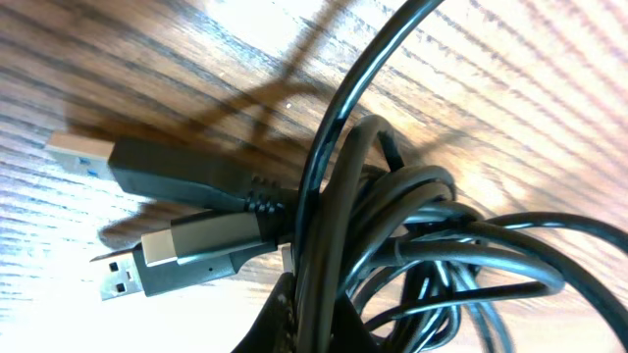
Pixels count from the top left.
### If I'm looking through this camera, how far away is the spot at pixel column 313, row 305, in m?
Estimated at 0.068 m.

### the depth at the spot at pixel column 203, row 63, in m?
Estimated at 0.072 m.

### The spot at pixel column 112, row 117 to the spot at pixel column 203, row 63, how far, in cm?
Close to 2.4 cm.

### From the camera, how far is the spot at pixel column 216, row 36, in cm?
Roughly 7.0 cm from the viewpoint.

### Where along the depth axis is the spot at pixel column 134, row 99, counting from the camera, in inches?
I'd say 2.8 in.

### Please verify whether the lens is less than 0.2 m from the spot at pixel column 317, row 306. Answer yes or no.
yes

